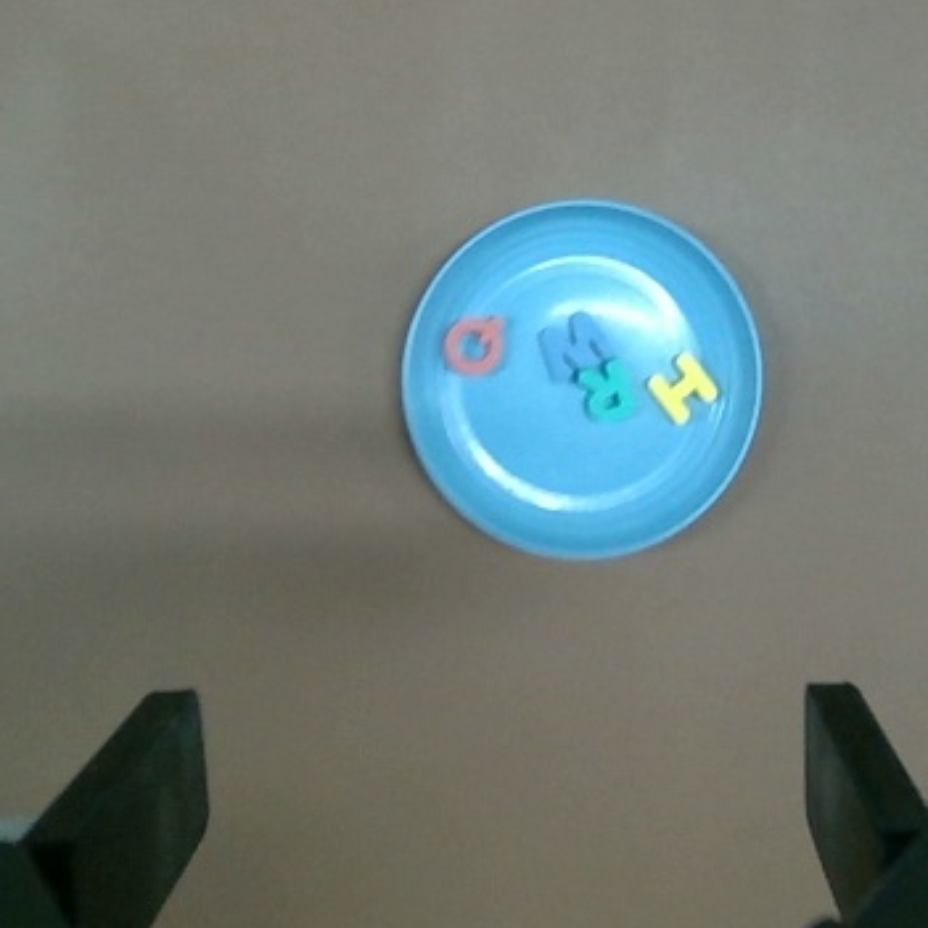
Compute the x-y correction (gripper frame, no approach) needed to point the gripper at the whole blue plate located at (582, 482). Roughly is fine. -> 20 mm to the right, then 77 mm down.
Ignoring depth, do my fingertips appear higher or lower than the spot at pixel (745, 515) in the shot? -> Lower.
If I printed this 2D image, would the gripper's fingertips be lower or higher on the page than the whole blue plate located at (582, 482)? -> Lower.
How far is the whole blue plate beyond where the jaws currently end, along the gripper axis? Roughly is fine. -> Roughly 412 mm.
